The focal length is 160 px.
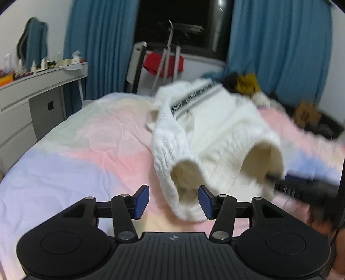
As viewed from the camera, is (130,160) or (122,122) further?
(122,122)

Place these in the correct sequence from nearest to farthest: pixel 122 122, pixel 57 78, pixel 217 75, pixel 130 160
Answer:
pixel 130 160
pixel 122 122
pixel 57 78
pixel 217 75

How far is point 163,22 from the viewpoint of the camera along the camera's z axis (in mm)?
1518

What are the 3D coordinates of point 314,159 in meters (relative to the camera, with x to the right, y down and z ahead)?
(0.536, 0.032, 0.464)

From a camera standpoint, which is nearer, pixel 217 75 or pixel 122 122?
pixel 122 122

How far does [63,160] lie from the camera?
30.2 cm

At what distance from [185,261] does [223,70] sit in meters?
1.774

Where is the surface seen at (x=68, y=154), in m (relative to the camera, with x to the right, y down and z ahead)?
(-0.255, 0.006, 0.322)

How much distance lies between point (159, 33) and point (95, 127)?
1783 mm

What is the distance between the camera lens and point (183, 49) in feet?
5.274

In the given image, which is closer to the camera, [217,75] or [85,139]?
[85,139]

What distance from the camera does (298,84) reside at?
4.869 feet

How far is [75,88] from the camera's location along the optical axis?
69.52 inches

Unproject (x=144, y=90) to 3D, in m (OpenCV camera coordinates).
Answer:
(-0.369, -0.707, 1.774)

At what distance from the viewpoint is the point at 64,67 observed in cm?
116.7

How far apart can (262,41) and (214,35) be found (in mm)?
573

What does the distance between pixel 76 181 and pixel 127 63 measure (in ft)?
5.832

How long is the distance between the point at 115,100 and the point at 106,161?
0.393 metres

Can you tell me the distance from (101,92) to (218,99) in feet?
6.111

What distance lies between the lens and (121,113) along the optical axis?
0.529 metres

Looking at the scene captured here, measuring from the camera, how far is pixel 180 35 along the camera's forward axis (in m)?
1.217

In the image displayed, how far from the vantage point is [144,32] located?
62.23 inches

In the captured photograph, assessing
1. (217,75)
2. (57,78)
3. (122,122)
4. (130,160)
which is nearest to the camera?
(130,160)
